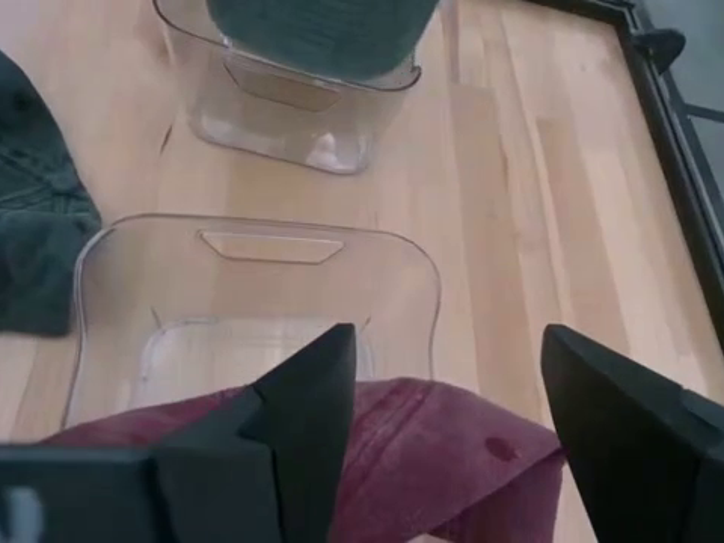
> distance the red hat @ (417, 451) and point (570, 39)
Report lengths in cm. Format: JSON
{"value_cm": 57.8}
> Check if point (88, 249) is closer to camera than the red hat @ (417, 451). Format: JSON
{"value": false}
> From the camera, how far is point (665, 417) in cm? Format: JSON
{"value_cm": 6.3}
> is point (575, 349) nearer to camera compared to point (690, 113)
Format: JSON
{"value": true}
